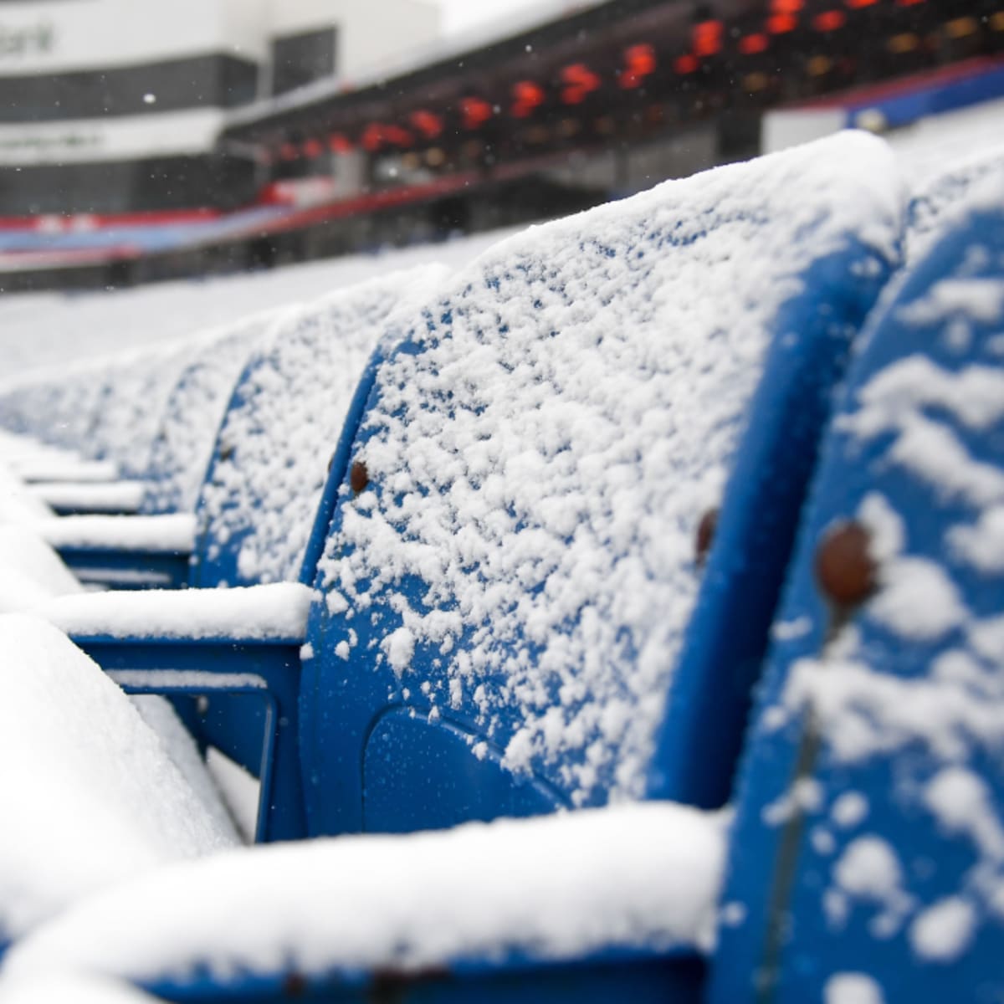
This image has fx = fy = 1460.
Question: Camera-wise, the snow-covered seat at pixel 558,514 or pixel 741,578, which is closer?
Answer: pixel 741,578

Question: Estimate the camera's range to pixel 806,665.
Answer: 60.4 centimetres

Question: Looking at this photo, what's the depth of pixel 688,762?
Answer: 66.3 centimetres

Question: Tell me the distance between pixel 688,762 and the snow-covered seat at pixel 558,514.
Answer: 20.2 centimetres

